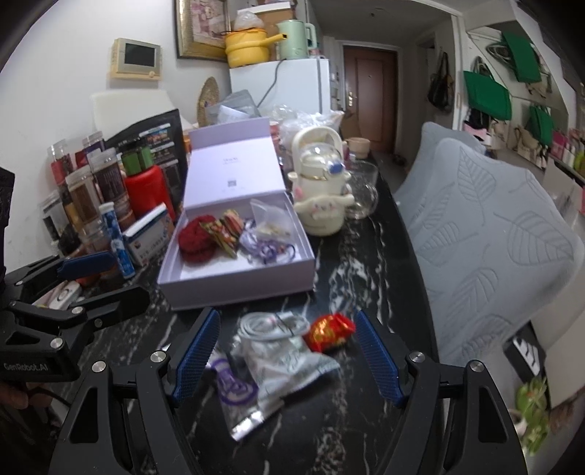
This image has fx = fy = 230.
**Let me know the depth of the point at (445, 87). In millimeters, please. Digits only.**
1253

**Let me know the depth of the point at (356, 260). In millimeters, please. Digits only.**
371

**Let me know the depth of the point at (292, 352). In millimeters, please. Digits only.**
202

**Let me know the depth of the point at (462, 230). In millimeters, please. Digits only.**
346

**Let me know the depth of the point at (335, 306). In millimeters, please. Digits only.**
302

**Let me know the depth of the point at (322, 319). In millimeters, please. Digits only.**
255

